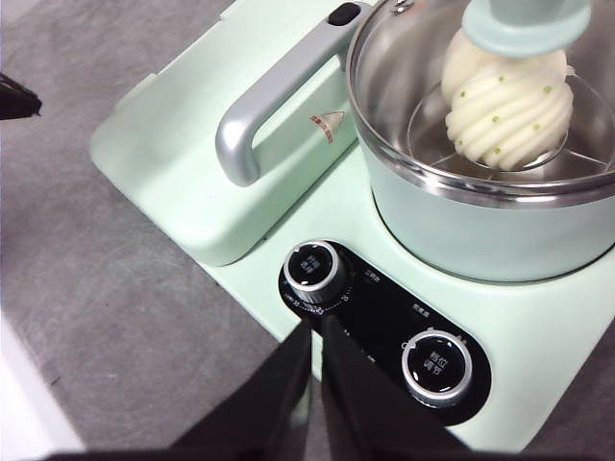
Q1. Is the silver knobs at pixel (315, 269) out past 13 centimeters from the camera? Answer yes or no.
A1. Yes.

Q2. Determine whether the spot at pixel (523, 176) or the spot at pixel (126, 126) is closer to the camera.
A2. The spot at pixel (523, 176).

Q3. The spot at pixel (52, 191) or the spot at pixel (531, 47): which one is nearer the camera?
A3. The spot at pixel (531, 47).

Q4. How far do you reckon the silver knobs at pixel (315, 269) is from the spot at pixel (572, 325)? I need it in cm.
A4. 13 centimeters.

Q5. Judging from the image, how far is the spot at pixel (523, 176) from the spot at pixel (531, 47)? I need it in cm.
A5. 7 centimeters.

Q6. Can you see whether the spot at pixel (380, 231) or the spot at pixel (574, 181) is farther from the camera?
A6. The spot at pixel (380, 231).

